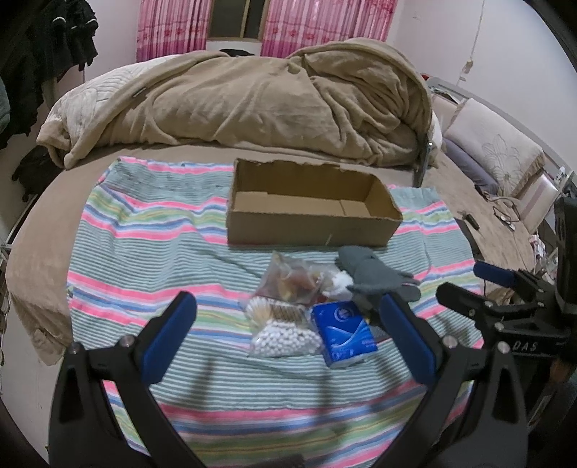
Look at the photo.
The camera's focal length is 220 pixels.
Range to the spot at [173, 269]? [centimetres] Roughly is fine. 25 centimetres
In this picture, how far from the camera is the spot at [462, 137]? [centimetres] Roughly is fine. 103 centimetres
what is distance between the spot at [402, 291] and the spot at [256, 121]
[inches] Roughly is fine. 19 inches
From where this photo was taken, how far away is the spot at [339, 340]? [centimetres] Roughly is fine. 20 centimetres
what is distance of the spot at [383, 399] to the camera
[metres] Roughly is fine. 0.18 metres
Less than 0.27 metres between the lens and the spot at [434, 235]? no
